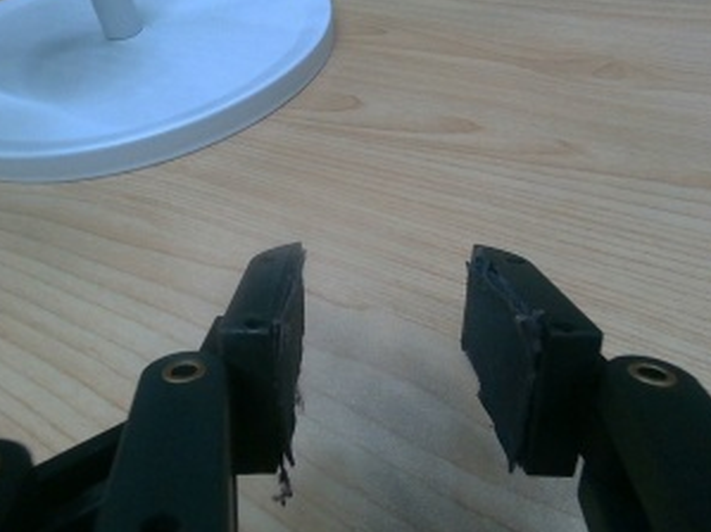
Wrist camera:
Query: How far does the camera sit from the spot at pixel [514, 167]?
Result: 18.3cm
Query: Depth of the spot at pixel [277, 198] minus depth of the spot at pixel [322, 445]?
Result: 5.9cm
Query: How far back from the lens is the spot at pixel [498, 193]?
Result: 17.5cm
Query: I need the actual distance from the spot at pixel [322, 445] to the spot at pixel [519, 98], not the on-screen one.
Result: 16.0cm
Query: Between the spot at pixel [519, 98] and the spot at pixel [315, 423], which is at greater depth?
Result: The spot at pixel [519, 98]
Query: What is the distance between the camera and the spot at pixel [514, 473]?
Result: 11.5cm
Query: Determine the distance from the spot at pixel [315, 423] to the spot at pixel [514, 473].
Result: 4.7cm
